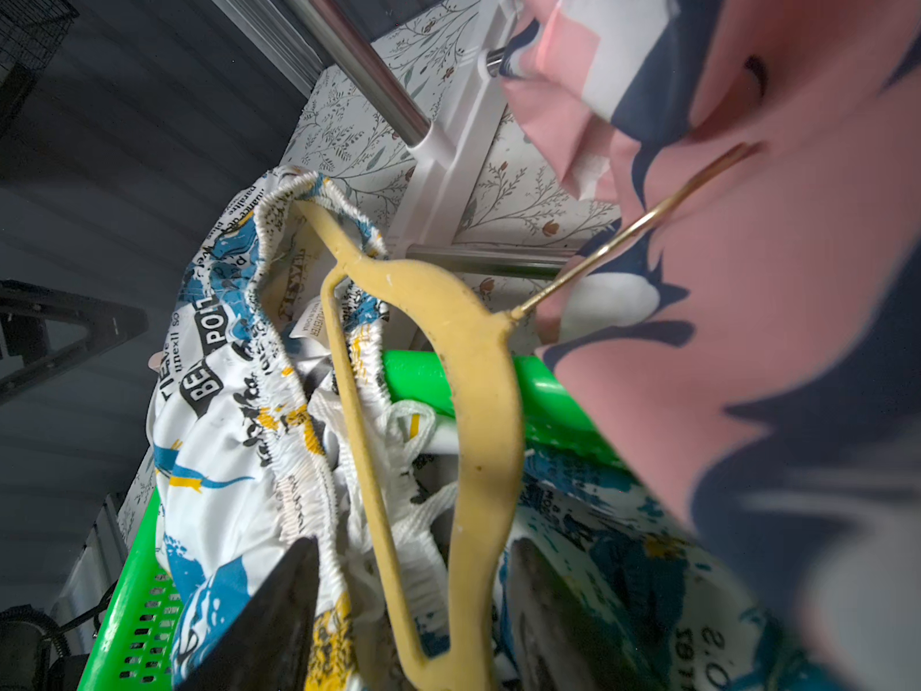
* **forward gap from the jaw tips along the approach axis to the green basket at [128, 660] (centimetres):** 6
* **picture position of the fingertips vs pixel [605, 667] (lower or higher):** higher
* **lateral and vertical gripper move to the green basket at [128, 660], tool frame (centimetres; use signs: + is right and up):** -17, -18
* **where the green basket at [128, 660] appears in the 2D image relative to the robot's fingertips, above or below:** below
